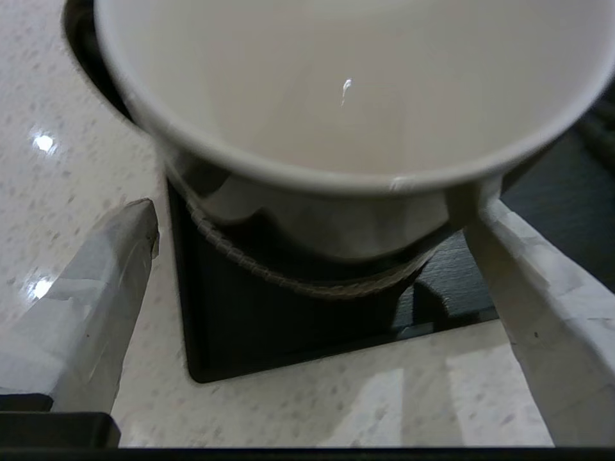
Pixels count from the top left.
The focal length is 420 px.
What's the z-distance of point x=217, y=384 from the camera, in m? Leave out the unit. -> 0.15
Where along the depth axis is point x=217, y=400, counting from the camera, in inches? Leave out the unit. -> 6
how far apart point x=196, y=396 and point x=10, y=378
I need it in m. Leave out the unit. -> 0.08
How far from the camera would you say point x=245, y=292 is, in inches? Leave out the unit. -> 6
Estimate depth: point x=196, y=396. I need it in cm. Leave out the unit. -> 15
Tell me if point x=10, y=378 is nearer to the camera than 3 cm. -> No.
